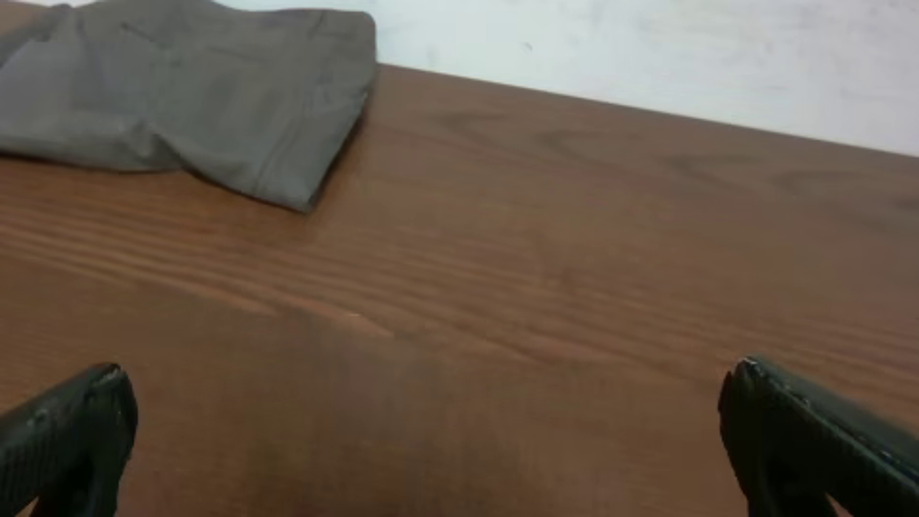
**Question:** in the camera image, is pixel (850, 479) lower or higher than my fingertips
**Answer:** lower

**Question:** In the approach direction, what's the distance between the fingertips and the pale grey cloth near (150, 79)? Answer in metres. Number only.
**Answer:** 0.378

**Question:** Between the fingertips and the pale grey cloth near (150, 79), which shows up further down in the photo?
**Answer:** the fingertips

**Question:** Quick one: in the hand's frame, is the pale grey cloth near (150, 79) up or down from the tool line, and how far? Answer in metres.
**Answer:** down 0.069

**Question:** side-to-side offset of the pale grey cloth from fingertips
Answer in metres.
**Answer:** left 0.210

